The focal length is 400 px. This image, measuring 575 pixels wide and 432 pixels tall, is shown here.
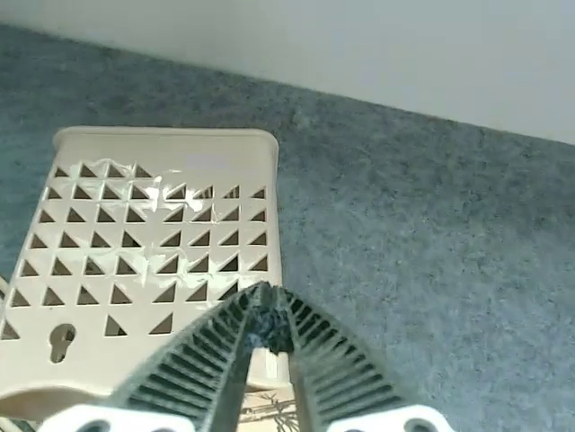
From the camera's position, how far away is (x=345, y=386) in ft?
0.276

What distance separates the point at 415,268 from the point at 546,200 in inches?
5.58

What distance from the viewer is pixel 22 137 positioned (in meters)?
0.338

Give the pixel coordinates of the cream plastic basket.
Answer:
(162,224)

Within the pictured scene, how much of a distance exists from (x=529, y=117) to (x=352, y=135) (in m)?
0.161

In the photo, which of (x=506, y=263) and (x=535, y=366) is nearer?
(x=535, y=366)

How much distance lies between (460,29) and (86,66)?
33.3 centimetres

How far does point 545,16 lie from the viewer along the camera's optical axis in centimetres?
28.7

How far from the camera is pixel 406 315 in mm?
287

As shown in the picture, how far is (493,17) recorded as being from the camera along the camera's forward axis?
0.297 meters

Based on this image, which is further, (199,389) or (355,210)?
(355,210)

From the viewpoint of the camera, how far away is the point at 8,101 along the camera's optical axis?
35.6cm

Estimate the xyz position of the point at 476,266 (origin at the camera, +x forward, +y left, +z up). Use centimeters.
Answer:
(31.1, -13.6, -3.9)

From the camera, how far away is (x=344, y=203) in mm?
330

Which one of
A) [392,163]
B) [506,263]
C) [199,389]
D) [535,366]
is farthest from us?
[392,163]

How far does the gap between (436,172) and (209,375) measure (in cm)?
30.9

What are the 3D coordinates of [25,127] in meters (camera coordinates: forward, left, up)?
(0.344, 0.230, 0.075)

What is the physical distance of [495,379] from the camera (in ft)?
0.887
